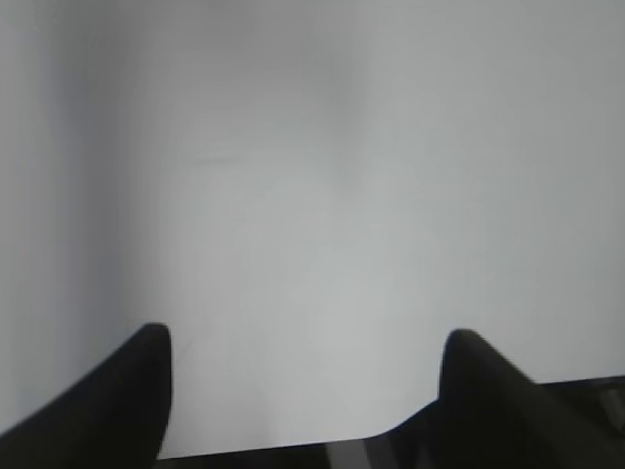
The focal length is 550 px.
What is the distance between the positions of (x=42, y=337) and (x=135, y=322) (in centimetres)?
5.6

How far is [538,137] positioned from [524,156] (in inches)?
0.52

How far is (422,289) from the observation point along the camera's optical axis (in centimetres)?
33.8

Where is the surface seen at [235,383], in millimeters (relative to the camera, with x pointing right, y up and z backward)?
(-48, -93, -347)

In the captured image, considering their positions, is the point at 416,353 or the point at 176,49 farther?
the point at 416,353

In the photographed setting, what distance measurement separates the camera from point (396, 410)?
0.35 metres

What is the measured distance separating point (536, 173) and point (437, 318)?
105mm

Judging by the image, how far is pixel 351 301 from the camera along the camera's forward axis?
33.9 cm

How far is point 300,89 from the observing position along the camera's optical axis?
31.0cm

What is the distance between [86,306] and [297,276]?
0.13 m

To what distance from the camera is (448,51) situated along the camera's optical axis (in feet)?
1.01

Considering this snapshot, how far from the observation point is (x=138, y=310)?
334 mm

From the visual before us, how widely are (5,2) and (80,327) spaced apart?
190 mm

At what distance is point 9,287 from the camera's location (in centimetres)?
32.8

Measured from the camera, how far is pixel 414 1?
0.30 metres

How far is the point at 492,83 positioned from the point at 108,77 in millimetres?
218

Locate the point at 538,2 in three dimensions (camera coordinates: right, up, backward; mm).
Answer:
(126, 130, -305)

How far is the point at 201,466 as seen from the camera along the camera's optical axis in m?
0.36

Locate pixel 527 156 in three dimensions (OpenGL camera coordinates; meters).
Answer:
(0.126, 0.046, -0.324)
